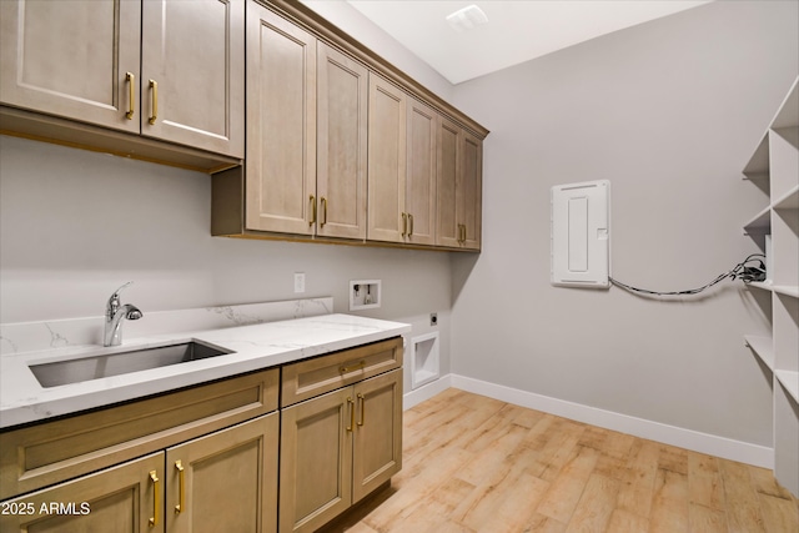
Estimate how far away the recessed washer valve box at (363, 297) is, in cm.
265.2
